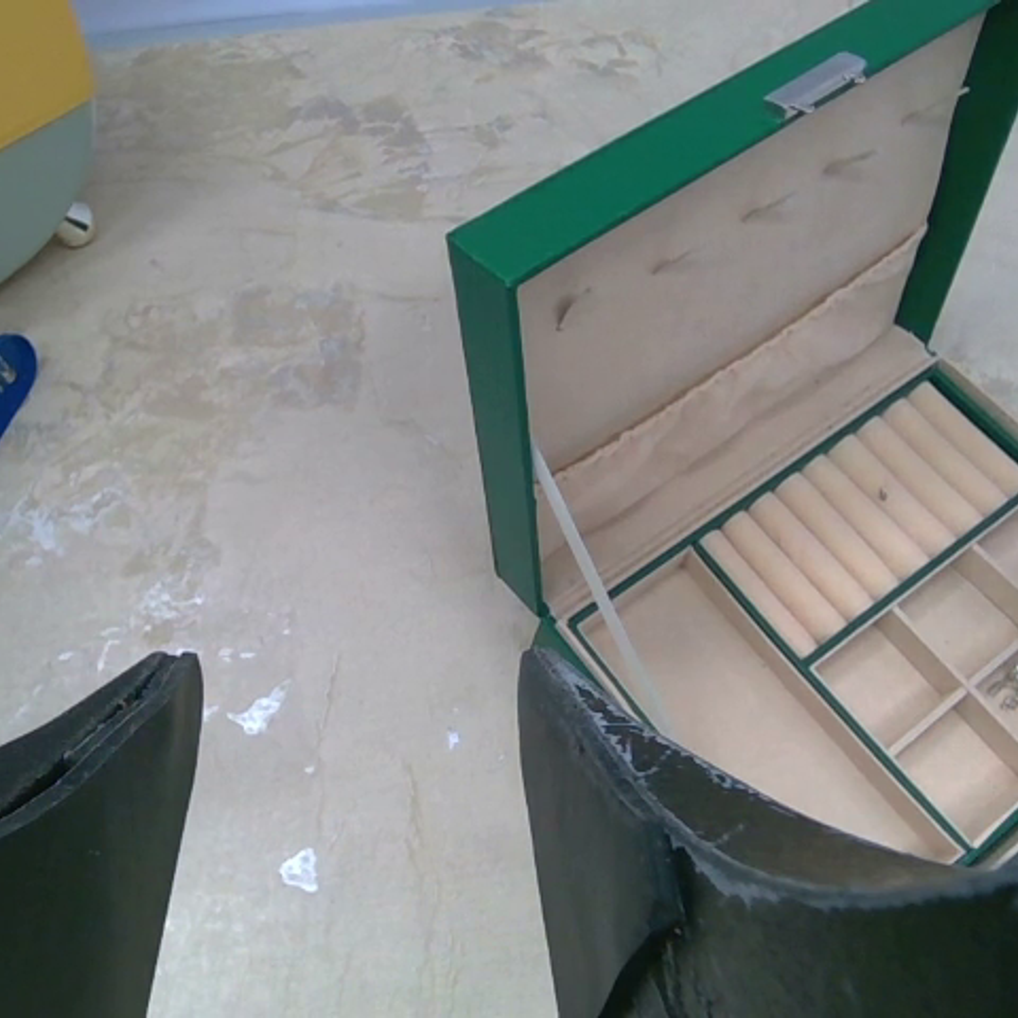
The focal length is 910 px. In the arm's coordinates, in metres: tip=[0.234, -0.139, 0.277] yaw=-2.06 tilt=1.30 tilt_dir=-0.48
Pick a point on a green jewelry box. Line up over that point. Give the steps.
Green jewelry box: pixel (798, 541)
Spot straight below the gripper: (396, 862)
Error right in the picture: about 0.169 m
Error up in the picture: about 0.119 m
Picture right, in the arm's axes = (cos(yaw), sin(yaw)) = (cos(-2.06), sin(-2.06)) = (-0.470, -0.883)
Picture up, in the arm's axes = (-sin(yaw), cos(yaw)) = (0.883, -0.470)
Move = error right * picture right + error up * picture up = 0.169 * (-0.470, -0.883) + 0.119 * (0.883, -0.470) = (0.026, -0.205) m
Target = tip + move = (0.234, -0.139) + (0.026, -0.205) = (0.260, -0.344) m
Distance to move = sqrt(0.026^2 + (-0.205)^2) = 0.207 m
Lined up to begin with (within 0.02 m)? 0.207 >= 0.02, so no
